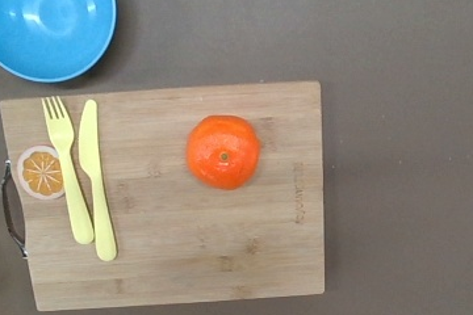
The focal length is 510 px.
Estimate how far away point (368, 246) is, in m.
0.581
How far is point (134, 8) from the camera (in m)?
0.509
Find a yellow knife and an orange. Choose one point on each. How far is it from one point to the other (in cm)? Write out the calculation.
Yellow knife: at (88, 134), depth: about 52.4 cm
Orange: at (222, 147), depth: about 47.5 cm
Gap across the image: about 14.2 cm
Depth gap = 52.4 - 47.5 = 4.9 cm
Straight-line distance = sqrt(gap across the image^2 + depth gap^2) = sqrt(14.2^2 + 4.9^2) = 15.0 cm
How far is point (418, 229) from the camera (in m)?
0.578
